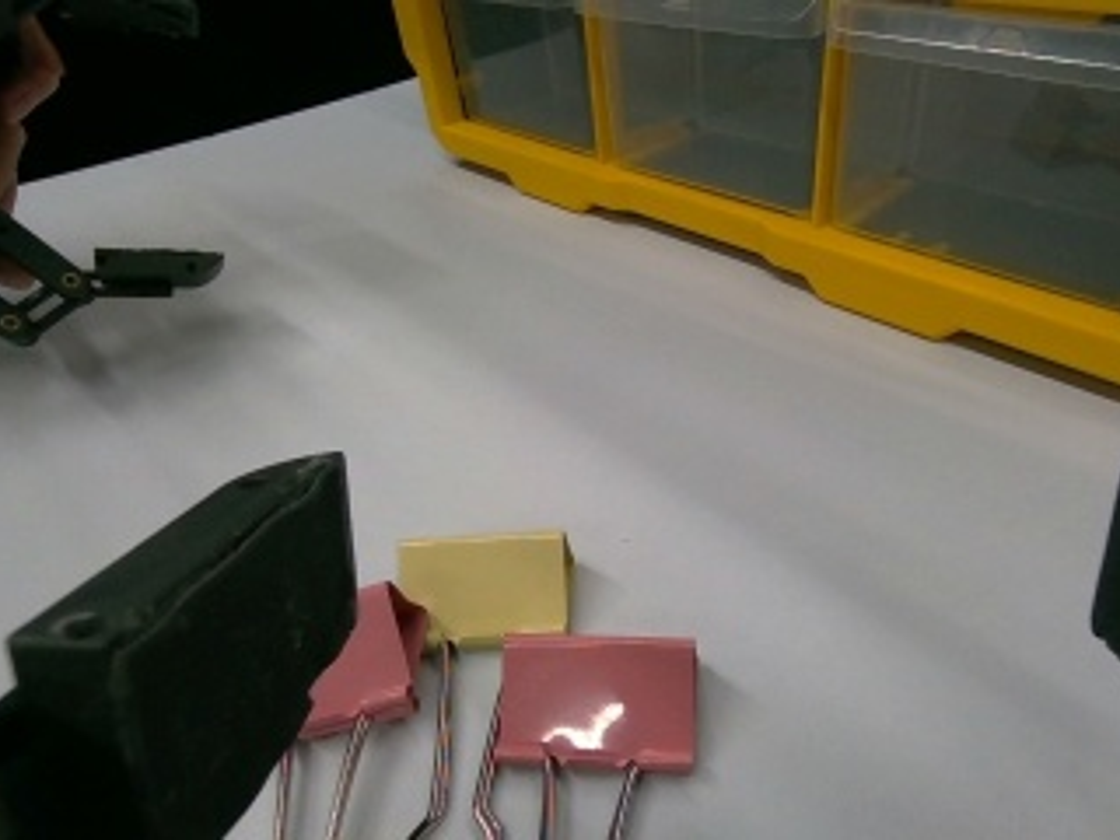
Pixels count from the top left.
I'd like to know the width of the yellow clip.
approx. 1.0 in
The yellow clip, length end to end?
approx. 1.5 in
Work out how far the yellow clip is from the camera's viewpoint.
approx. 7.2 in
